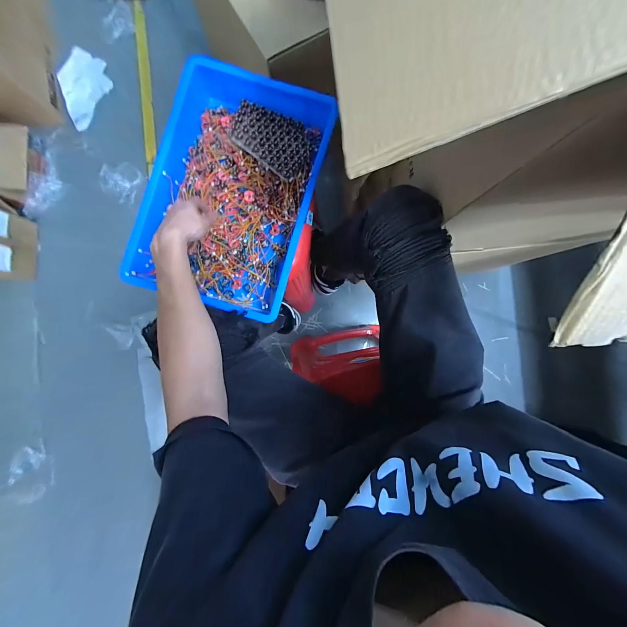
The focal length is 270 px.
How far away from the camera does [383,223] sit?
1.319ft

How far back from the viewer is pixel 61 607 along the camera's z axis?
1.102m

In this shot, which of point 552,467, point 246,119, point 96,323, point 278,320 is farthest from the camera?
point 96,323

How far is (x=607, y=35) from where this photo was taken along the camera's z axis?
0.154 m

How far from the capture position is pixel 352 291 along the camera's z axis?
101.7cm

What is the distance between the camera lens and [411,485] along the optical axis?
0.269 metres

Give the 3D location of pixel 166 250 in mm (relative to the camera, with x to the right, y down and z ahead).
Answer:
(-202, -87, 376)

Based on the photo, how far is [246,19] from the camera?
58.3 cm

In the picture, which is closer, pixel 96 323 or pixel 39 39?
pixel 39 39

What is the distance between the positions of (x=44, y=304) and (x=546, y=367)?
1.920 m

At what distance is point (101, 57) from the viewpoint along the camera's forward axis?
40.56 inches

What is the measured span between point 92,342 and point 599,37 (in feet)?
5.741

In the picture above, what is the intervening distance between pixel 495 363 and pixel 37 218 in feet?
5.849

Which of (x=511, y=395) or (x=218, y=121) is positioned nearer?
(x=218, y=121)

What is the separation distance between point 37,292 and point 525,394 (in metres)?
1.872

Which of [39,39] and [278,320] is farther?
[39,39]

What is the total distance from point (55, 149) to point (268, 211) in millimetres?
1078

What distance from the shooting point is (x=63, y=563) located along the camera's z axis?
1.118 metres

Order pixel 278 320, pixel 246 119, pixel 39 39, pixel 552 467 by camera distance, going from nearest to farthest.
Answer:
pixel 552 467, pixel 246 119, pixel 278 320, pixel 39 39

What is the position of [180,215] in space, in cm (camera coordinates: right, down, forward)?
(-20.3, -15.0, 41.7)

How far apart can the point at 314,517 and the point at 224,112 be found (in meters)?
0.705

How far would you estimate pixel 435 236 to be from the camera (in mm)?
392

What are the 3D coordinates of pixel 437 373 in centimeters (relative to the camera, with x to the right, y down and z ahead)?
(19.3, 9.3, 42.7)
